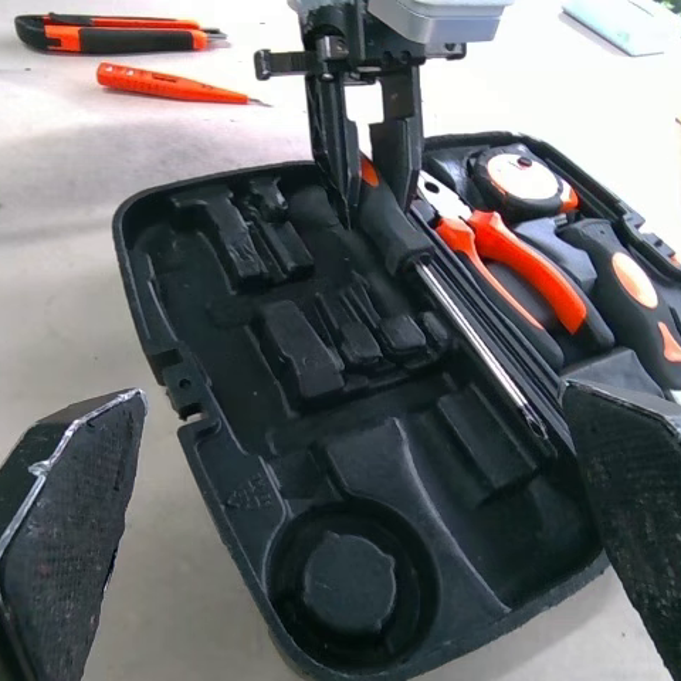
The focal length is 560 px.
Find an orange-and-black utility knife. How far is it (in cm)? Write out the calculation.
Pixel: (114, 33)
Edges: (15, 32), (225, 40)
Span in pixels = √((225 - 15)² + (40 - 32)²) = 210 px
Real span ≈ 15.3 cm
Depth = focal length · real span / span in pixels = 560 · 15.3 / 210 = 40.8 cm
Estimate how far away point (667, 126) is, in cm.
43.9
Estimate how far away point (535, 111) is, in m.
0.430
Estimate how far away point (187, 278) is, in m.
0.265
